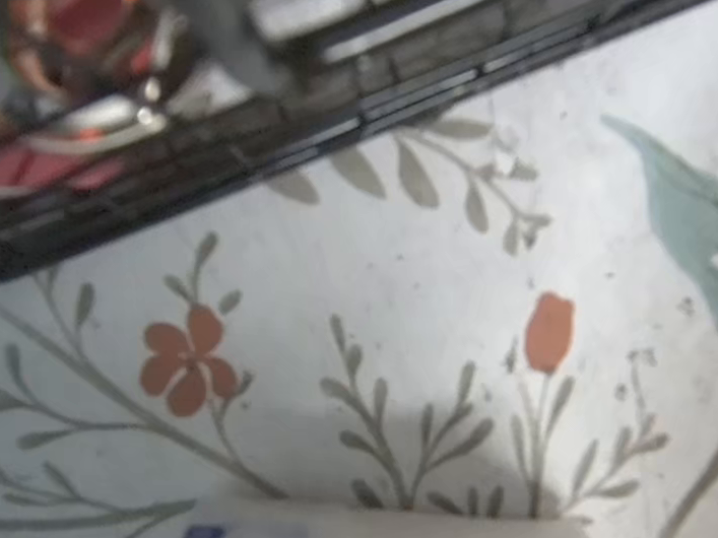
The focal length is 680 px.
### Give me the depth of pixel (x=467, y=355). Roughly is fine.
I'd say 9 cm.

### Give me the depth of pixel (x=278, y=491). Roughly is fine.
I'd say 9 cm.

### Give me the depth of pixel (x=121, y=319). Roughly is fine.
I'd say 9 cm.

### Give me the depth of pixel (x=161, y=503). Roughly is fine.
I'd say 9 cm.

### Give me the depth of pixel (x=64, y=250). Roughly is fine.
I'd say 9 cm.

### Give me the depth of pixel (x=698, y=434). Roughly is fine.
I'd say 9 cm.

